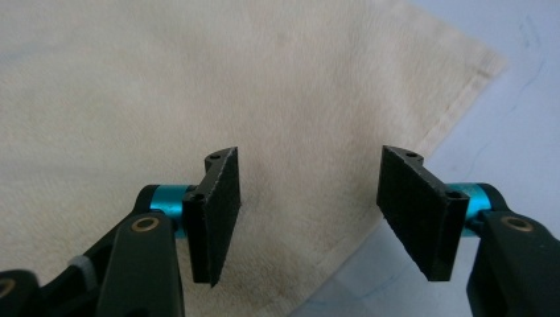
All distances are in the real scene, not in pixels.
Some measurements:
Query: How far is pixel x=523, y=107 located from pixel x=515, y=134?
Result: Roughly 14 millimeters in a straight line.
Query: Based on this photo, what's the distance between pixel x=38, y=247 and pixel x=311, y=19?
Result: That's roughly 154 millimeters.
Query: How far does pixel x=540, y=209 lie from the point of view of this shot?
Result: It's about 106 millimeters away.
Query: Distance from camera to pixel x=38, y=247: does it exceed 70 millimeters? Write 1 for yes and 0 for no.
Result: 1
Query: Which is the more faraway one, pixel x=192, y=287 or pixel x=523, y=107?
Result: It's pixel x=523, y=107.
